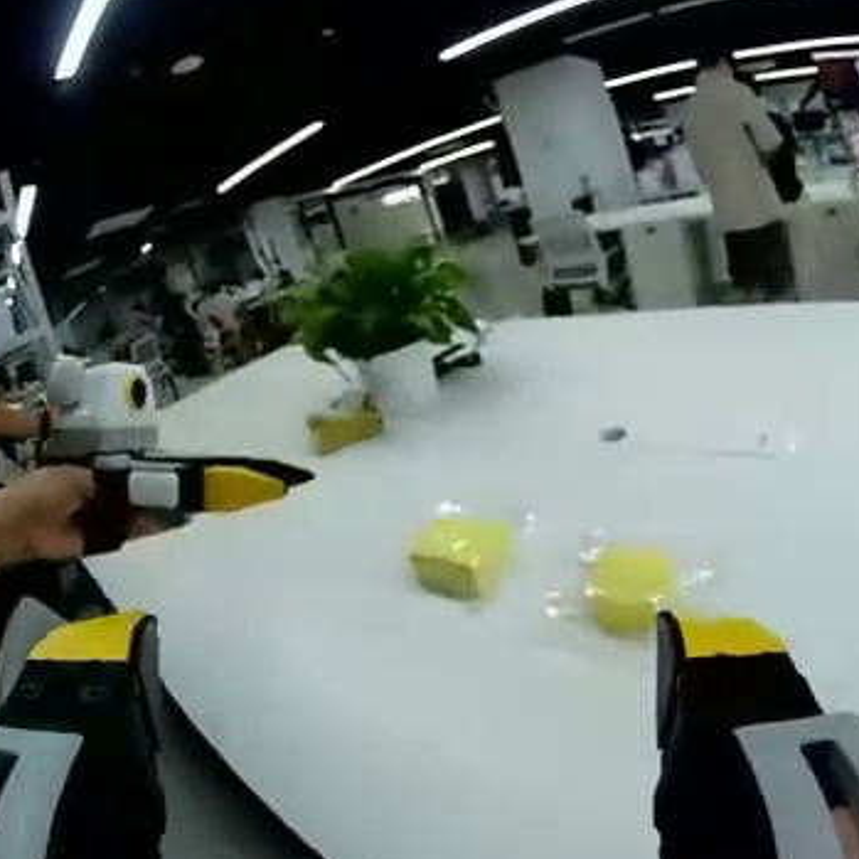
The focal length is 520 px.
Please tell me the depth of the square block seen at 461,555 as seen from the camera. In cm, please.
48.2 cm
I'm curious how wide the square block seen at 461,555 is. In cm, please.
10.0 cm
